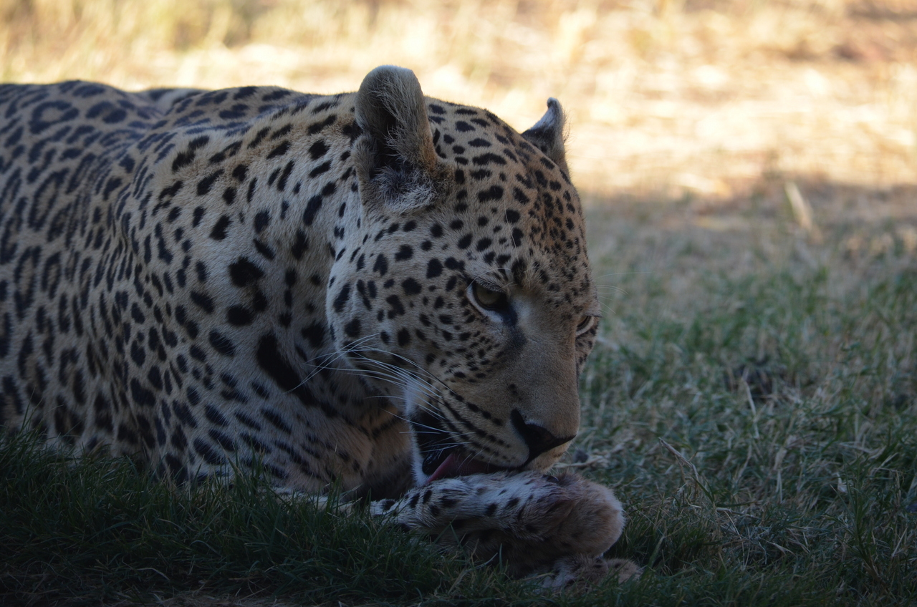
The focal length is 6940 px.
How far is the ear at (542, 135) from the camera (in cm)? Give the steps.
Edge pixels: (521, 133), (568, 173)
Real size ≈ 4.9 cm
Size in pixels = √((568 - 521)² + (173 - 133)²) = 62 px
Distance from the camera = focal length · real size / size in pixels = 6940 · 4.9 / 62 = 548.5 cm
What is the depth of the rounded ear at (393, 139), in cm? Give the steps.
Edge pixels: (377, 67), (409, 213)
Real size ≈ 11.7 cm
Size in pixels = √((409 - 377)² + (213 - 67)²) = 149 px
Distance from the camera = focal length · real size / size in pixels = 6940 · 11.7 / 149 = 545.0 cm
